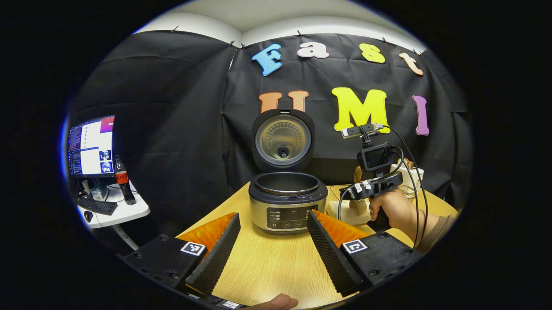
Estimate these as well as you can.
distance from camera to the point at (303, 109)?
72.6 centimeters
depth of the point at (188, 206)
72.7 centimeters
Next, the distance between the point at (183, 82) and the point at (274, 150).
80.2 centimeters
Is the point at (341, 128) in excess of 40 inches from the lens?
no
